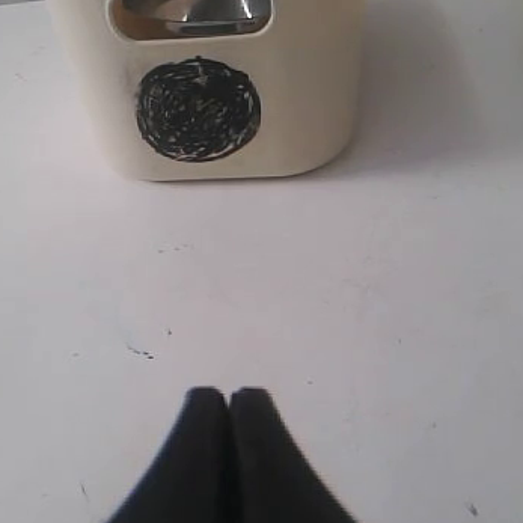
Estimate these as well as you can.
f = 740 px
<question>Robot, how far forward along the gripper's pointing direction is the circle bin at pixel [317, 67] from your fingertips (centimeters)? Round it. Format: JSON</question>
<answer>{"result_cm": 28}</answer>
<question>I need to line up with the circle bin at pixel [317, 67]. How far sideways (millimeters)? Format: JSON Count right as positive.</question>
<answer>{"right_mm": 49}</answer>
